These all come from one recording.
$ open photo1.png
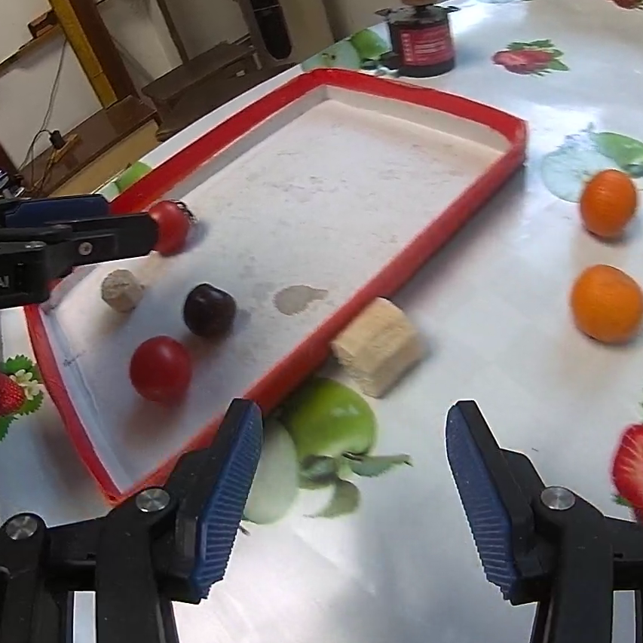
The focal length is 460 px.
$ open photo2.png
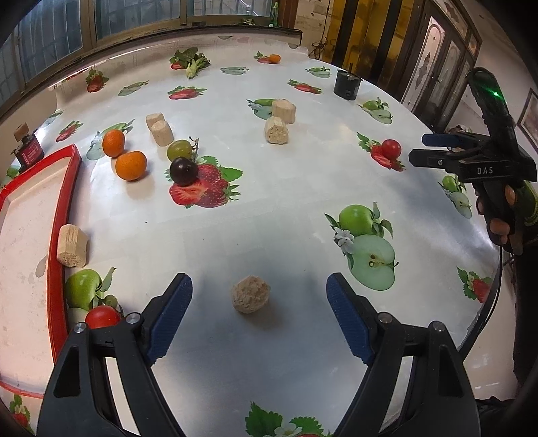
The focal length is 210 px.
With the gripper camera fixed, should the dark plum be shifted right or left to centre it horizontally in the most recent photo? Right
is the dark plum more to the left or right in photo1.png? Left
